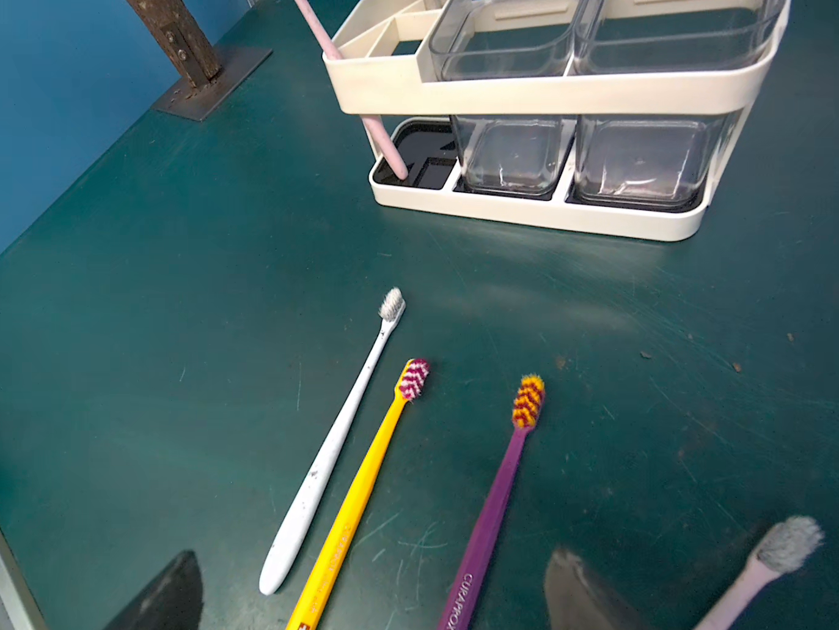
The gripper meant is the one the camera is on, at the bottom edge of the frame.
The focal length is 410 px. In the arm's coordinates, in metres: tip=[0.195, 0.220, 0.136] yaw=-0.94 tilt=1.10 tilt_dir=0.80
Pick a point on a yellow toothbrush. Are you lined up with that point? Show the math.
Yellow toothbrush: pixel (350, 528)
Going straight down, the gripper lands at: (446, 613)
Offset right in the image ≈ -0.048 m
Offset up in the image ≈ 0.038 m
Image right, in the arm's axes = (cos(yaw), sin(yaw)) = (cos(-0.94), sin(-0.94)) = (0.590, -0.808)
Image up, in the arm's axes = (-sin(yaw), cos(yaw)) = (0.808, 0.590)
Move = offset right · image right + offset up · image up = -0.048 · (0.590, -0.808) + 0.038 · (0.808, 0.590) = (0.002, 0.061) m
New position = tip + move = (0.195, 0.220) + (0.002, 0.061) = (0.197, 0.281) m
Length of the move = √(0.002² + 0.061²) = 0.061 m
Lined up (within 0.02 m)? 0.061 ≥ 0.02, so no
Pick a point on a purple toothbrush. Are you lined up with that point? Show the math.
Purple toothbrush: pixel (490, 528)
Going straight down, the gripper lands at: (446, 613)
Offset right in the image ≈ 0.025 m
Offset up in the image ≈ 0.034 m
Image right, in the arm's axes = (cos(yaw), sin(yaw)) = (cos(-0.94), sin(-0.94)) = (0.590, -0.808)
Image up, in the arm's axes = (-sin(yaw), cos(yaw)) = (0.808, 0.590)
Move = offset right · image right + offset up · image up = 0.025 · (0.590, -0.808) + 0.034 · (0.808, 0.590) = (0.042, 0.000) m
New position = tip + move = (0.195, 0.220) + (0.042, 0.000) = (0.237, 0.220) m
Length of the move = √(0.042² + 0.000²) = 0.042 m
Lined up (within 0.02 m)? 0.042 ≥ 0.02, so no
